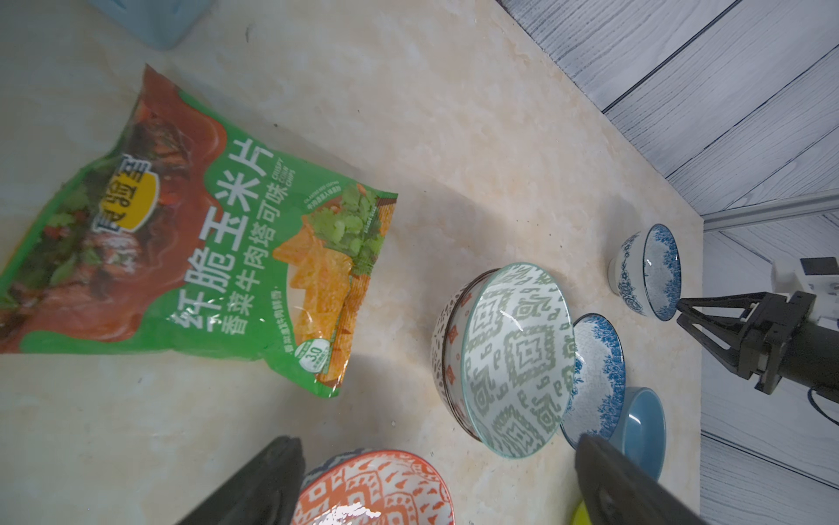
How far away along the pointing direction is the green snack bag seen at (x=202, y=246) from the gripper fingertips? Roughly 6.2 centimeters.
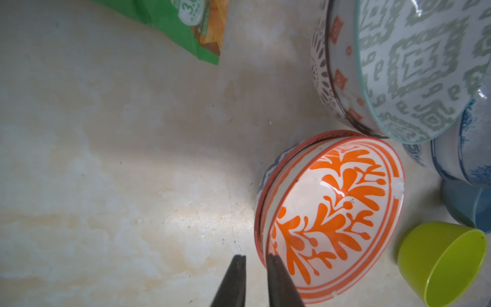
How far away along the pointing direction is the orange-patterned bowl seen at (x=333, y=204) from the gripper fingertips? Roughly 6.7 centimeters.
